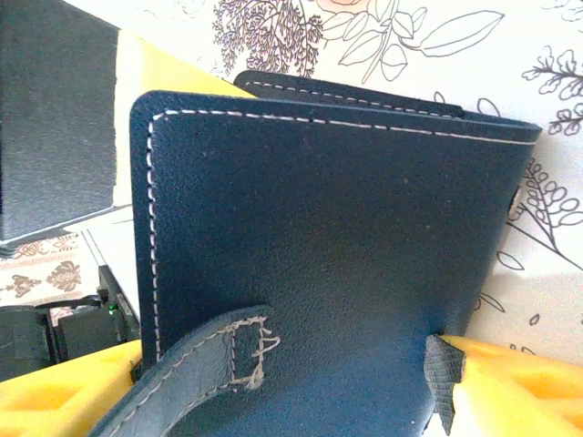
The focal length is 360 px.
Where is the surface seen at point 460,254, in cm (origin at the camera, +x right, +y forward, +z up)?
(3.9, 8.2, -0.8)

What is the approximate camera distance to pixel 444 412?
0.281ft

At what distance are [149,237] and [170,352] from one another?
0.069ft

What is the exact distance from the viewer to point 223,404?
0.081 metres

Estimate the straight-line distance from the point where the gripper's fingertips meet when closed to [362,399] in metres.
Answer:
0.022

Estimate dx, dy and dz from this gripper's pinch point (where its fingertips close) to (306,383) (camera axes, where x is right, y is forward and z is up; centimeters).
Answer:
(0.2, -0.6, -0.5)

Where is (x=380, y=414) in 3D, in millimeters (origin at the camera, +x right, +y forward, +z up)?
(24, 100, -55)

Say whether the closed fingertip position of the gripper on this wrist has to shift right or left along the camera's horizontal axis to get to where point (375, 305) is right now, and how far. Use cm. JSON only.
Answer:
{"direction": "right", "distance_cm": 1.8}

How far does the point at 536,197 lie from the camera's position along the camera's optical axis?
0.079m

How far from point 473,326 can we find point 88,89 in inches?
4.26

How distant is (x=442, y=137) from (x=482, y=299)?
48mm

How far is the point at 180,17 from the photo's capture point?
20.2 cm

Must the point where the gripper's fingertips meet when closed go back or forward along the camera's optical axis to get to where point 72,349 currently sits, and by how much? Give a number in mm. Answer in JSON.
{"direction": "forward", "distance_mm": 269}

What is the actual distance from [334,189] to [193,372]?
0.144ft

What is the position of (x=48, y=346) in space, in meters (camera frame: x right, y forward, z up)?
(-0.250, 0.358, -0.131)

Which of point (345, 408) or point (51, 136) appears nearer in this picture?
point (51, 136)

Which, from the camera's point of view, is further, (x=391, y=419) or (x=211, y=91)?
(x=391, y=419)

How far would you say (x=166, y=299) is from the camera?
0.067m

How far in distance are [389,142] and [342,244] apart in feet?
0.073

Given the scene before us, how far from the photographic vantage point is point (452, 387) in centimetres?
8.1

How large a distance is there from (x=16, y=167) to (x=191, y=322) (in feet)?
0.167

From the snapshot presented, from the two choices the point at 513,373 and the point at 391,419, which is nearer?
the point at 513,373

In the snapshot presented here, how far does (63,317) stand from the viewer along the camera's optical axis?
377mm

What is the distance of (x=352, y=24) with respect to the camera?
0.366 feet

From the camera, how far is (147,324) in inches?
2.71
